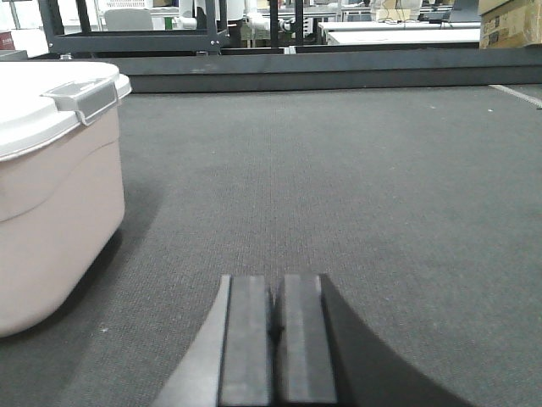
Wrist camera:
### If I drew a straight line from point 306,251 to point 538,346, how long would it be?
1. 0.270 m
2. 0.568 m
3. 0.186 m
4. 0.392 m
3

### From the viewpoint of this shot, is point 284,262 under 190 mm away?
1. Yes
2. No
2

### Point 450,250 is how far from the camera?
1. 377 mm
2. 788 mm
1

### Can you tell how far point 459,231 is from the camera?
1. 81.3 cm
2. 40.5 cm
2

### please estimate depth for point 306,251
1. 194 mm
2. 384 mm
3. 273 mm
2

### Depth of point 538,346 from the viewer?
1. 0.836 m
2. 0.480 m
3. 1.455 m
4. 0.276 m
4

